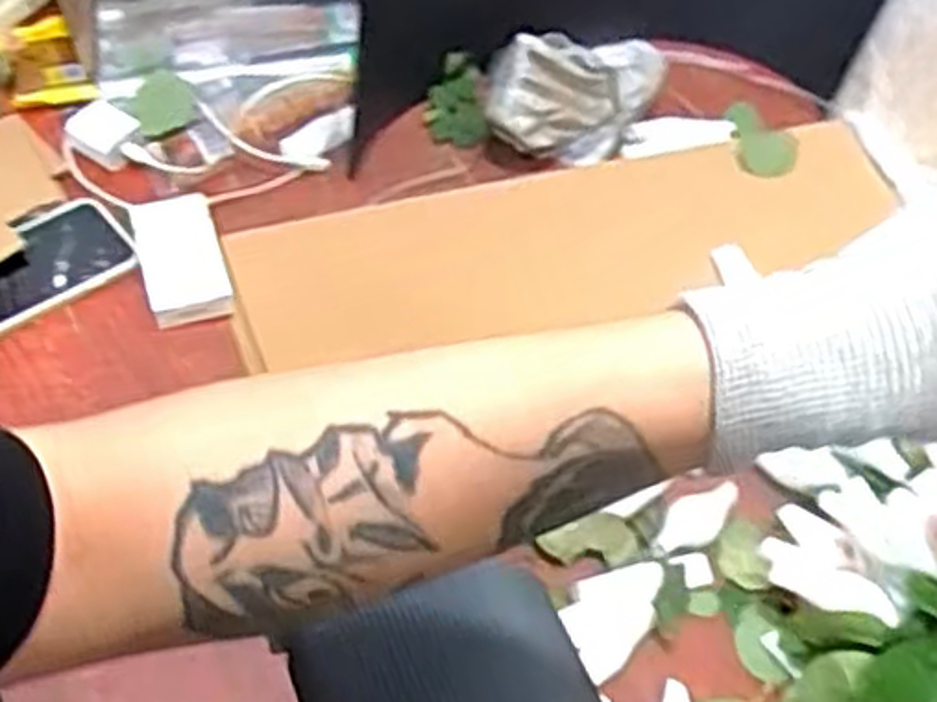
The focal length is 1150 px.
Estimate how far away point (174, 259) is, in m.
0.826
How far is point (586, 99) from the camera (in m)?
0.881
